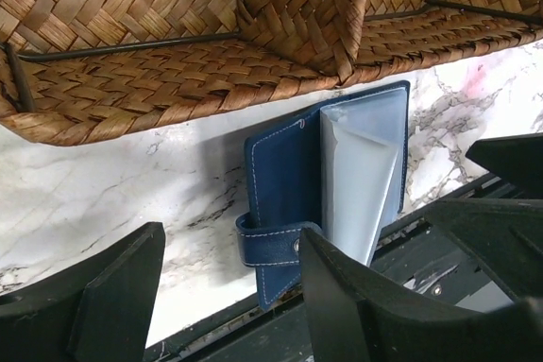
how much distance between gripper fingers and the card holder @ (288, 182)
Use cm. Just the number.
=> 6.5
how much distance between gripper fingers and the brown wicker divided tray @ (77, 50)
Use cm. Just the number.
=> 9.6
